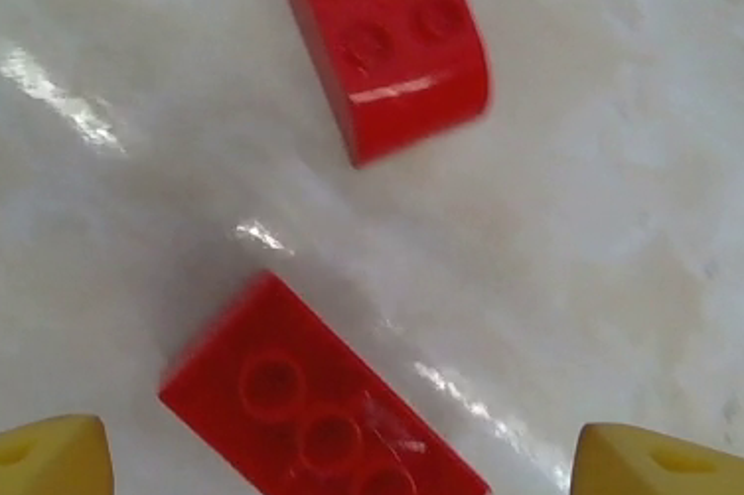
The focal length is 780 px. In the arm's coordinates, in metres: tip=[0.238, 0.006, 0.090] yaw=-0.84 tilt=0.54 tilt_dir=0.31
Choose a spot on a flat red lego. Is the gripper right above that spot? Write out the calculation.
Flat red lego: at (322, 436)
Spot straight below the gripper: (270, 363)
Error right in the image ~ 0.011 m
Error up in the image ~ -0.015 m
Image right, in the arm's axes = (cos(yaw), sin(yaw)) = (cos(-0.84), sin(-0.84)) = (0.667, -0.745)
Image up, in the arm's axes = (-sin(yaw), cos(yaw)) = (0.745, 0.667)
Move = error right * image right + error up * image up = 0.011 * (0.667, -0.745) + (-0.015) * (0.745, 0.667) = (-0.004, -0.018) m
Target = tip + move = (0.238, 0.006) + (-0.004, -0.018) = (0.234, -0.012) m
Distance to move = sqrt((-0.004)**2 + (-0.018)**2) = 0.018 m
Lined up (within 0.02 m)? 0.018 < 0.02, so yes
